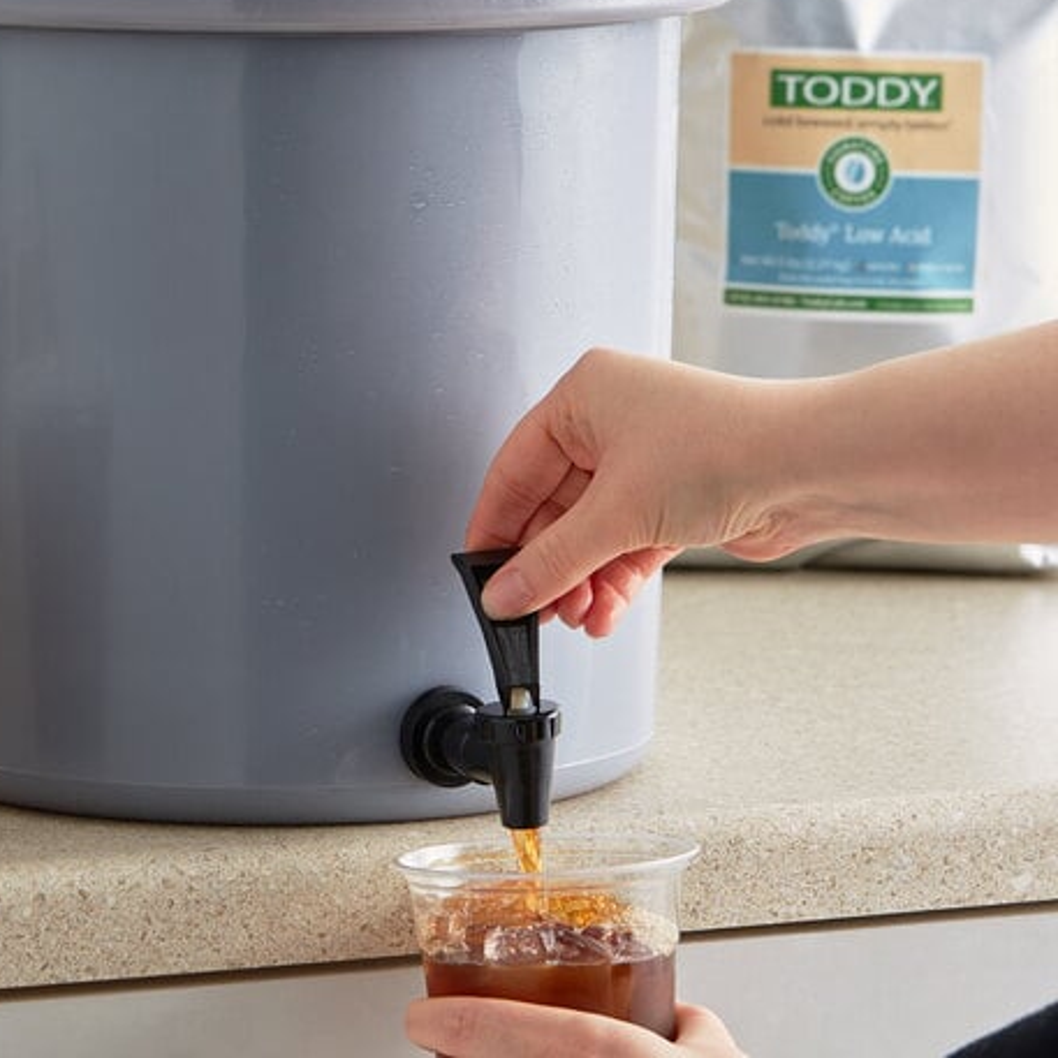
Camera-wise, the point at (934, 126) or the point at (316, 177), which is closer? point at (316, 177)
I'm wondering how far the point at (563, 281) is from the point at (883, 834). (in meters) Roughly is fine. 0.2
Work out how far the point at (563, 281) is from the camera's viewpoint. (in meters) Roughly is fine. 1.6
How far away from the viewer does the black spigot seen at (491, 725) sit? (in meters) Roughly is fine. 1.5
